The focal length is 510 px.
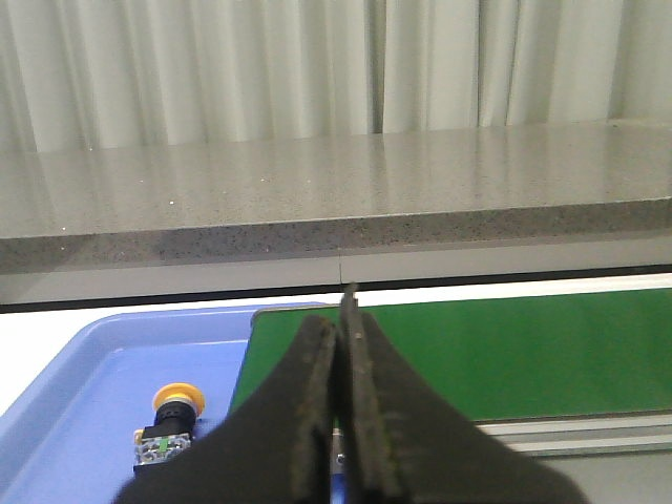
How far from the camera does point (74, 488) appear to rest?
1.172 ft

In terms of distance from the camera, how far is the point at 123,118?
114.4cm

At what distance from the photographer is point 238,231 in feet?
1.95

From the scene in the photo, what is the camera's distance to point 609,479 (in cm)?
31.3

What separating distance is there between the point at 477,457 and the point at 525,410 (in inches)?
10.66

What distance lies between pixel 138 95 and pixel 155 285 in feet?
2.19

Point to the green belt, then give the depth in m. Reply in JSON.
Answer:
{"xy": [504, 351], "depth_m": 0.364}

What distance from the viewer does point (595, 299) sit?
42.0 cm

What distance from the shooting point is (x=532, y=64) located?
1147mm

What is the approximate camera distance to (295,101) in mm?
1147

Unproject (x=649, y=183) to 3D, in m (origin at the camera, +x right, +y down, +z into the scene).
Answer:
(0.387, -0.056, 0.643)

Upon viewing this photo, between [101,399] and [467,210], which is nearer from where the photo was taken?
[101,399]

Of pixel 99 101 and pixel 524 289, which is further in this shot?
pixel 99 101

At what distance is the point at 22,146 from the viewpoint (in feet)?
3.63

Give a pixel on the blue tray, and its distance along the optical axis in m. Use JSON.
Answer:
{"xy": [74, 387], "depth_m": 0.455}

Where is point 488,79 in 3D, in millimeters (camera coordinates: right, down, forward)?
(336, -331, 1146)

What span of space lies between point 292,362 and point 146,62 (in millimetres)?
1160

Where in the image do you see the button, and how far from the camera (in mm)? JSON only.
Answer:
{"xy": [169, 420], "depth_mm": 376}

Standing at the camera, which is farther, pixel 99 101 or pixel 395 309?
pixel 99 101

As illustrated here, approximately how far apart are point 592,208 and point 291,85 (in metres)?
0.73
